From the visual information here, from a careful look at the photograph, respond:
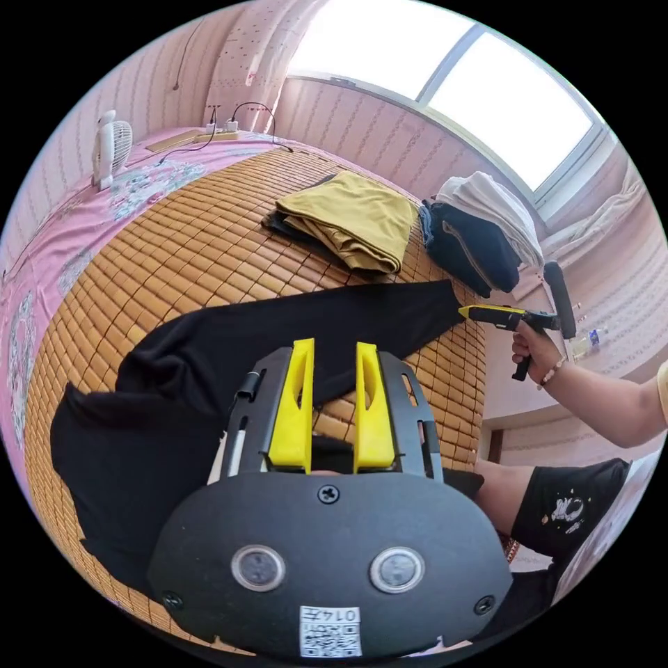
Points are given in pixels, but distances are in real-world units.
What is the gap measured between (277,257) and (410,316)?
0.794 ft

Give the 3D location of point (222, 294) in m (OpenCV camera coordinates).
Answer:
(-0.159, -0.063, 0.239)

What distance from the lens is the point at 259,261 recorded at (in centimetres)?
27.8

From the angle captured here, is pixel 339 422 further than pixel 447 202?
No

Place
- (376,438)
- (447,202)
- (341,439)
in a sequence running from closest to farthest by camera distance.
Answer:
(376,438) < (341,439) < (447,202)

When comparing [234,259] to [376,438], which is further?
[234,259]

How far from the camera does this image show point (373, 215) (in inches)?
13.77

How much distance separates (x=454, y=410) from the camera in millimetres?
286

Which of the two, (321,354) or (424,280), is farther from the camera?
(424,280)

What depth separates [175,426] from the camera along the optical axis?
153mm

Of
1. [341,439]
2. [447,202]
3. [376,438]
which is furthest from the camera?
[447,202]

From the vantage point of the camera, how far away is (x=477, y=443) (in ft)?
0.913

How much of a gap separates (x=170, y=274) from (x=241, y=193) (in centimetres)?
26.2

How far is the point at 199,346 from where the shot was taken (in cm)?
19.6

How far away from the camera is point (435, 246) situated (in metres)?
0.421

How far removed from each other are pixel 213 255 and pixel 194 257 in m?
0.033

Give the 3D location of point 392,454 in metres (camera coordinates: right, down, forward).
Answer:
(0.019, 0.040, 0.062)

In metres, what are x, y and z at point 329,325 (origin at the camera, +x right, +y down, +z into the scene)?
(-0.011, -0.020, 0.267)

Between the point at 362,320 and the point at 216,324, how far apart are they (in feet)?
0.660

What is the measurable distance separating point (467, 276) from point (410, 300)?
238mm

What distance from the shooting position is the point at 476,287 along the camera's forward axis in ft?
1.444

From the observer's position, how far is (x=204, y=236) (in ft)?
0.869

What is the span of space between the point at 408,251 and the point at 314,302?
28.9 centimetres
